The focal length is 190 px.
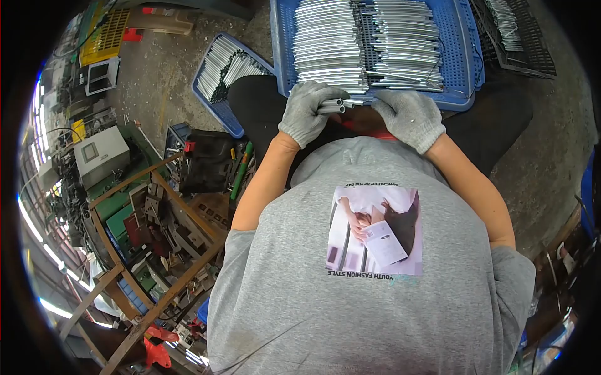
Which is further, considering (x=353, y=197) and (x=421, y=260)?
(x=353, y=197)

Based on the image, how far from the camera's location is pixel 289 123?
299 millimetres

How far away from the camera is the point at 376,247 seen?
163mm

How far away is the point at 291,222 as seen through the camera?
8.17 inches

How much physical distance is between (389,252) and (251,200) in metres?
0.24

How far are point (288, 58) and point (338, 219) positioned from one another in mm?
386

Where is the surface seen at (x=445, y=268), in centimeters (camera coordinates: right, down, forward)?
(12.0, 7.4, 13.3)

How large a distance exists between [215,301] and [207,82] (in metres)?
0.92

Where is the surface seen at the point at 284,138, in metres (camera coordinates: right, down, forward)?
(-0.050, -0.083, 0.317)

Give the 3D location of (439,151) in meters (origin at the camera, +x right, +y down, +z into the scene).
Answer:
(0.174, -0.049, 0.223)

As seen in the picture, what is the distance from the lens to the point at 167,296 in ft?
1.29

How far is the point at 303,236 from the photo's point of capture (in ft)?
0.64

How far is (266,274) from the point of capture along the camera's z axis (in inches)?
7.22

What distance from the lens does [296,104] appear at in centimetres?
28.5

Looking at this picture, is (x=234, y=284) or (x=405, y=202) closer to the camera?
(x=405, y=202)

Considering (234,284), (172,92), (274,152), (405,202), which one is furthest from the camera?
(172,92)

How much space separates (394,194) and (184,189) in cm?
127.8

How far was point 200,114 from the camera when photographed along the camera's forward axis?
3.159 feet

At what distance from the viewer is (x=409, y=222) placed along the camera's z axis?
0.561 feet

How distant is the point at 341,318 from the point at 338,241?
0.08 m

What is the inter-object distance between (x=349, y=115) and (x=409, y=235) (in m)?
0.67

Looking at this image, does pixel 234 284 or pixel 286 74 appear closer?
pixel 234 284

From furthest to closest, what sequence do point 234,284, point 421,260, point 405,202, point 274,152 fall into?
point 274,152 → point 234,284 → point 405,202 → point 421,260
